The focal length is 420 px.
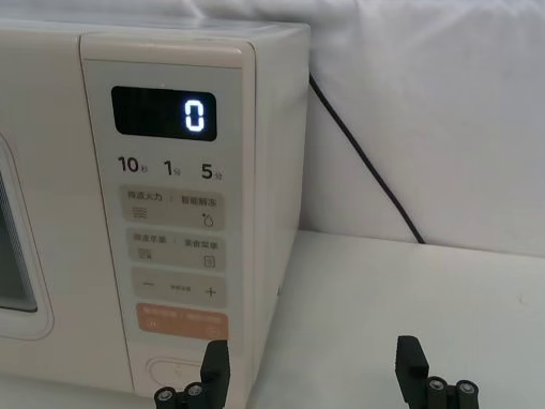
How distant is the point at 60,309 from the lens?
282mm

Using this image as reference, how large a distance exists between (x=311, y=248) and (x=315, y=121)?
156mm

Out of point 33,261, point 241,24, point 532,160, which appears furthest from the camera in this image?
point 532,160

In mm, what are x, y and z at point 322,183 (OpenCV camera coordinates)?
(65, -27, 537)

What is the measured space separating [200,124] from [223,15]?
30.2 centimetres

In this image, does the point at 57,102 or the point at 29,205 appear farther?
the point at 29,205

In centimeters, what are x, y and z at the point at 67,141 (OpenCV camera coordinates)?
(-10.7, -3.3, 22.6)

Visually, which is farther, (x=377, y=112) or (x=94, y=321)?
(x=377, y=112)

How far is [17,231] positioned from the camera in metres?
0.263

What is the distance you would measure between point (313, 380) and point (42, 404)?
8.07 inches

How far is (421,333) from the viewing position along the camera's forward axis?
39.4cm

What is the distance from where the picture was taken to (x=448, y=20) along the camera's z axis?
0.425m

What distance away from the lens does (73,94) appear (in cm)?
21.4

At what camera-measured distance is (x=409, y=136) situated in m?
0.485

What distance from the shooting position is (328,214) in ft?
1.825

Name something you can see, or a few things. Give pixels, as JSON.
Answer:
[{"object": "black cord", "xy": [364, 161]}]

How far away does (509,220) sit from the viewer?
1.663 feet

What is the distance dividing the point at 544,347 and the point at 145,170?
0.388m
